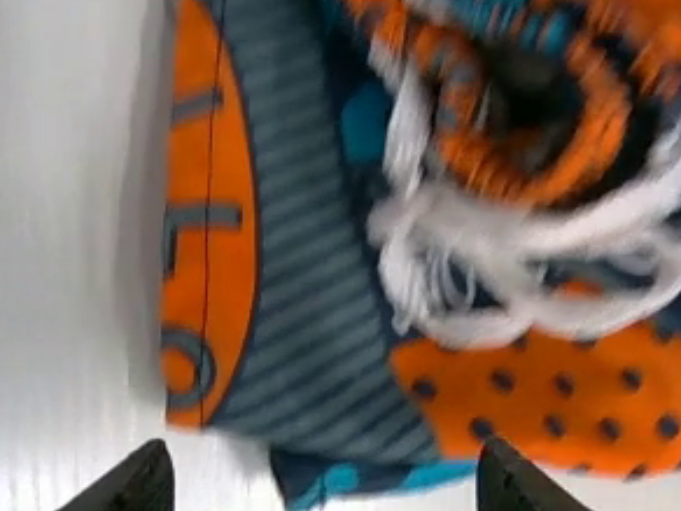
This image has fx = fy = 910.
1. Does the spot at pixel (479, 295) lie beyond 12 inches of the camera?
no
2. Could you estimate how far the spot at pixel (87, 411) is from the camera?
8.1 inches
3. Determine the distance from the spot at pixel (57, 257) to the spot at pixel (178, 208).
1.2 inches
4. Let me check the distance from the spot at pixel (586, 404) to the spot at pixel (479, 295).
1.9 inches
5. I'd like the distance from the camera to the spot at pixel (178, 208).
7.6 inches
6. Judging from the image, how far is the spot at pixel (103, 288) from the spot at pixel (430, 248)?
2.9 inches
